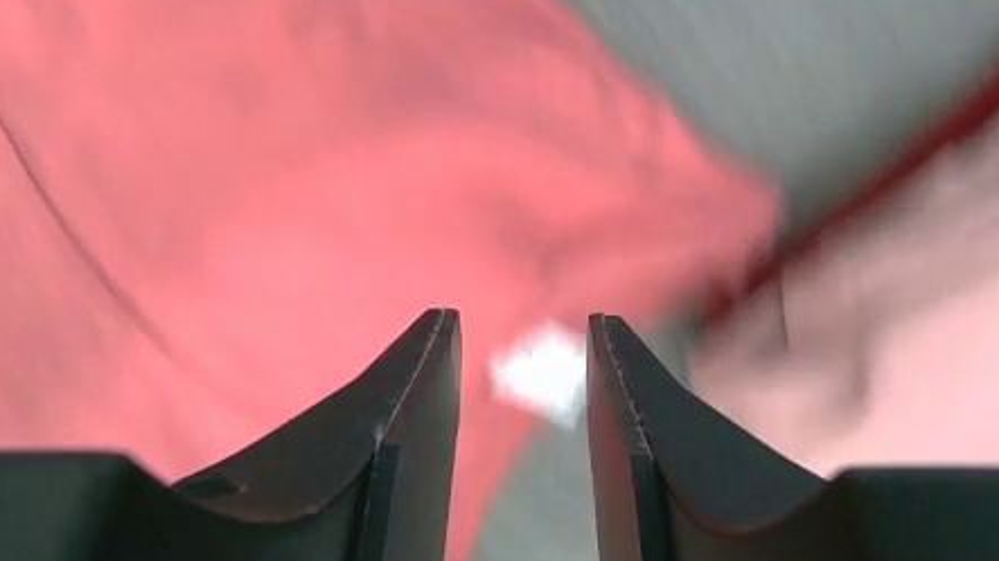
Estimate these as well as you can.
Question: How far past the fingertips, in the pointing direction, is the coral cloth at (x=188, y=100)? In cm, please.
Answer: Estimated 13 centimeters.

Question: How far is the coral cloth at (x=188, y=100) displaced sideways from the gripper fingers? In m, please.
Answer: Something like 0.11 meters left.

